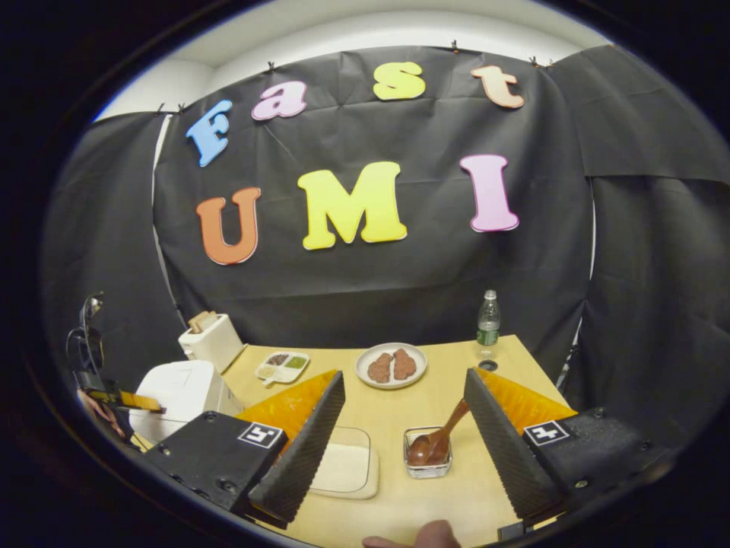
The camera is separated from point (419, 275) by 31.2 inches.
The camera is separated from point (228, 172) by 30.6 inches.
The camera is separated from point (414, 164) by 29.2 inches.
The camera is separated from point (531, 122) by 23.9 inches.
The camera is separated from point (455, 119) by 26.8 inches.
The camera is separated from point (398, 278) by 31.6 inches.
